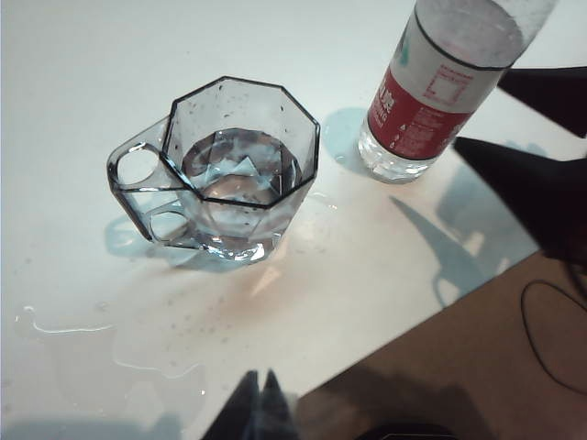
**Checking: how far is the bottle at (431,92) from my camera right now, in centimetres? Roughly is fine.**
Approx. 25 centimetres

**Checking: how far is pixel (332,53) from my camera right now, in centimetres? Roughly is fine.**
Approx. 39 centimetres

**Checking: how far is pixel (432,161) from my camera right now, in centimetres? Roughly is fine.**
Approx. 32 centimetres

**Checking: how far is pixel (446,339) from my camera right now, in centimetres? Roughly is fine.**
Approx. 29 centimetres

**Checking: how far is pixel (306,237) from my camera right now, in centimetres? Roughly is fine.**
Approx. 30 centimetres

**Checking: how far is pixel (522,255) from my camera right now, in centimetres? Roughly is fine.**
Approx. 33 centimetres

